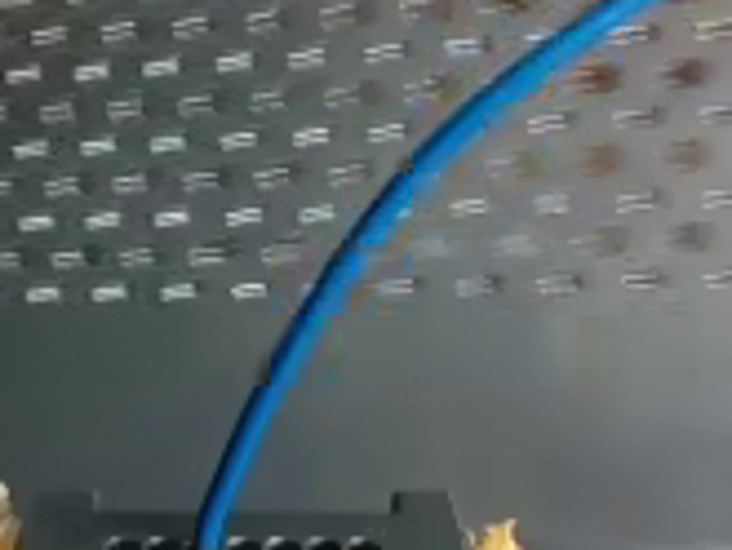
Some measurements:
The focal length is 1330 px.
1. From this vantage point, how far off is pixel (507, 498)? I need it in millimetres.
It's roughly 352 mm from the lens.
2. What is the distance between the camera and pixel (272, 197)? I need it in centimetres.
Pixel (272, 197) sits about 35.6 cm away.
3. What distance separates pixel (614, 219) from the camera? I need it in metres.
Roughly 0.344 m from the viewpoint.
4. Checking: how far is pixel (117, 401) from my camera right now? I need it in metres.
I'd say 0.366 m.
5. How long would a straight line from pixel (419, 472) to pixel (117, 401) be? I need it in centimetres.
They're about 8.6 cm apart.
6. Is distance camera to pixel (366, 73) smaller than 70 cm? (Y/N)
Y.
